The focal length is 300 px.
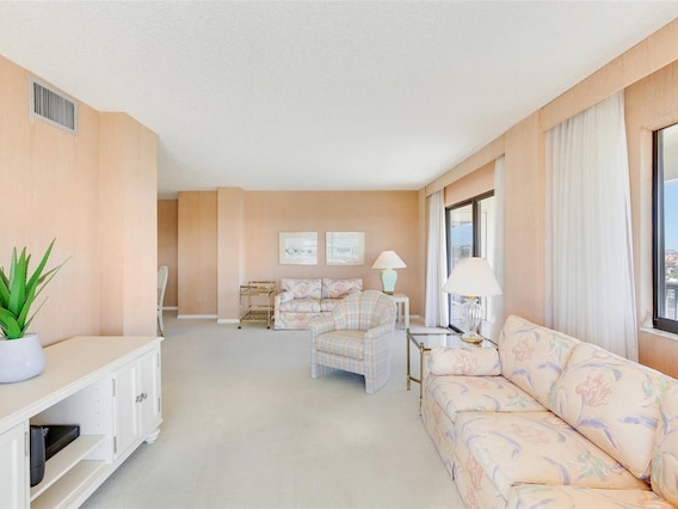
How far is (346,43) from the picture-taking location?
1.65 metres

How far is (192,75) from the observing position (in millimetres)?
1933

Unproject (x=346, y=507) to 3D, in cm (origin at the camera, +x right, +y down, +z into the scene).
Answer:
(4, 132, 159)

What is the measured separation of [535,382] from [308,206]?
4.89 metres

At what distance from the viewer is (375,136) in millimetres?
3074

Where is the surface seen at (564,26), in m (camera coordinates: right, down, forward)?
(1.13, -1.15, 1.58)

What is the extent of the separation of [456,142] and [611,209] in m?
1.62

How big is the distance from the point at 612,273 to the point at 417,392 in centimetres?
181

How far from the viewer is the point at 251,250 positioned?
6.10 m

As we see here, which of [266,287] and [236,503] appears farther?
[266,287]

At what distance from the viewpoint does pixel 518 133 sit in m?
2.79

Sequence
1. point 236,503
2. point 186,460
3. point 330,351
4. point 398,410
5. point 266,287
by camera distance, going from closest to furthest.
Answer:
1. point 236,503
2. point 186,460
3. point 398,410
4. point 330,351
5. point 266,287

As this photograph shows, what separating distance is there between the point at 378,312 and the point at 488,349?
1.28 metres

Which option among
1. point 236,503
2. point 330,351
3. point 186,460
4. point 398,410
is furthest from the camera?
point 330,351

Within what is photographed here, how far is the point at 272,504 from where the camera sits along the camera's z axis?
1.60 m

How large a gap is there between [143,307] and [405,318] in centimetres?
403

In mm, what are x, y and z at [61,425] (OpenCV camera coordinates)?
(-1547, 951, 1633)

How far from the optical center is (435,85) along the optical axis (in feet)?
6.91

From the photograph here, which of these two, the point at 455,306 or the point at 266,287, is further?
the point at 266,287

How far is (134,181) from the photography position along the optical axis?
2.58 metres

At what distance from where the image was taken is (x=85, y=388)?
167 centimetres

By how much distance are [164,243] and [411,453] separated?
21.3 feet

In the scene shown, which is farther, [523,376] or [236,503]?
[523,376]
